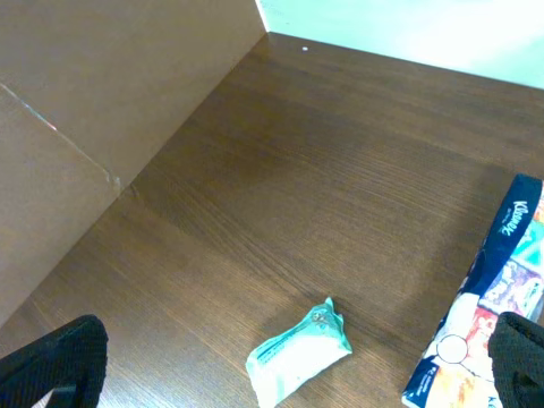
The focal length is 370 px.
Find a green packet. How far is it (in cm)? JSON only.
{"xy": [297, 353], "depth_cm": 37.2}
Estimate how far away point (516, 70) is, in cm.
51.7
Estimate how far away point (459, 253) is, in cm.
42.6
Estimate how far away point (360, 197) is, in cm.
49.6
